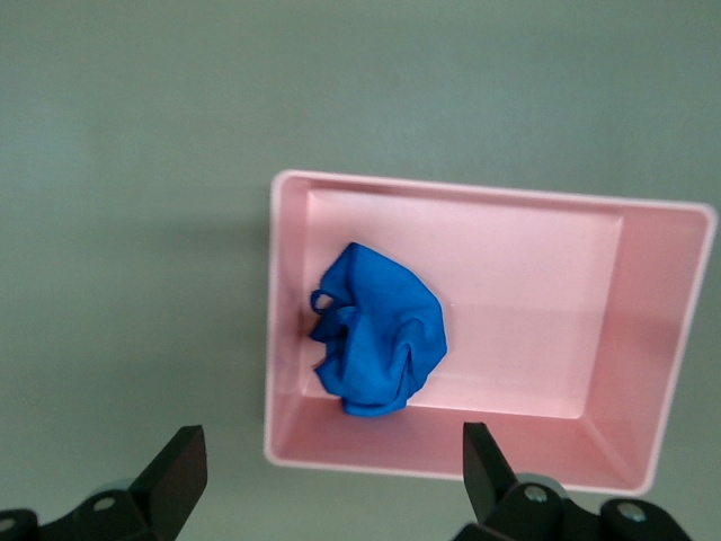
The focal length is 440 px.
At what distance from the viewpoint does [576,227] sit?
414 mm

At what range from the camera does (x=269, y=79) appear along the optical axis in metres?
0.394

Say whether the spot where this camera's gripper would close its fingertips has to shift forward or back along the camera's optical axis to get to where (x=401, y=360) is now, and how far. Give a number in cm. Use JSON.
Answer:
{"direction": "forward", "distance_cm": 23.6}

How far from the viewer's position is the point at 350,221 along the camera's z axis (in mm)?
419

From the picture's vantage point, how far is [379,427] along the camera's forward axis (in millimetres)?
423

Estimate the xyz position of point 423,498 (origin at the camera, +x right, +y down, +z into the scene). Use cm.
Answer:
(6.7, 25.5, 48.7)

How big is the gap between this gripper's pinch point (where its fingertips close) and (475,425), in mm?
53

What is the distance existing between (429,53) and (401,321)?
24.3cm

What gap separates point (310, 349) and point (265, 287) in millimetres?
78

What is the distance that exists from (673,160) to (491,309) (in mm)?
215

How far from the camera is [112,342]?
17.85 inches

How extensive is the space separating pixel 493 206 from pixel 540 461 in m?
0.238

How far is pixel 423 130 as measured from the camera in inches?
15.78

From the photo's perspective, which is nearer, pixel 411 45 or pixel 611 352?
pixel 411 45

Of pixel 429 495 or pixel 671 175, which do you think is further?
pixel 429 495

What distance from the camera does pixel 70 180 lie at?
0.418 m

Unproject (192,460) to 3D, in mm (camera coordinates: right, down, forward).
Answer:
(-54, 60, 137)

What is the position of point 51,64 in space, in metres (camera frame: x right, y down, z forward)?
(-0.286, -0.190, 0.396)

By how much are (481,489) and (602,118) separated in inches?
15.15

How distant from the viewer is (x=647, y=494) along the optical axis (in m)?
0.477

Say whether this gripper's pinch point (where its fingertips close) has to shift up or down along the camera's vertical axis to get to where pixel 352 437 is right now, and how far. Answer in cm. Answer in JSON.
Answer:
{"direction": "down", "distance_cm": 9.4}

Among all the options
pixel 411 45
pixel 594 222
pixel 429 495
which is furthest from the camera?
pixel 429 495

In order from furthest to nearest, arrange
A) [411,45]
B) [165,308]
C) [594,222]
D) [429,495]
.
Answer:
[429,495] → [165,308] → [594,222] → [411,45]

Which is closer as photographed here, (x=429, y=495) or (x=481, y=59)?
(x=481, y=59)

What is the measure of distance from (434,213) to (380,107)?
10.9 centimetres

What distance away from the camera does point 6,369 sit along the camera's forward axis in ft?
1.520

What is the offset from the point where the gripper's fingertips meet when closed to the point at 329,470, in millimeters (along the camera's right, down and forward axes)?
(-27, 161, 319)
